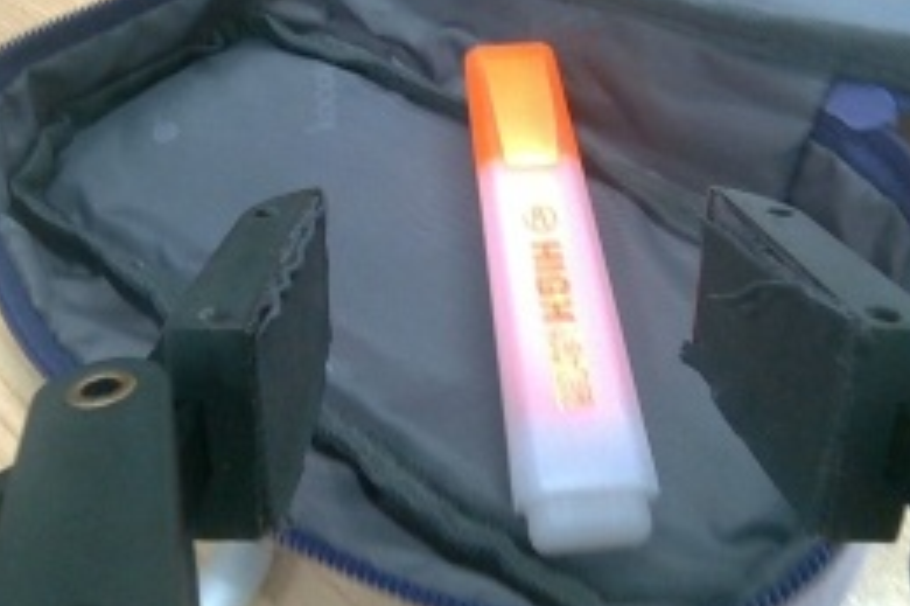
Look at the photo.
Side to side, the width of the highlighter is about 2.5 cm.
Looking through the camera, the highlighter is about 13.0 cm away.
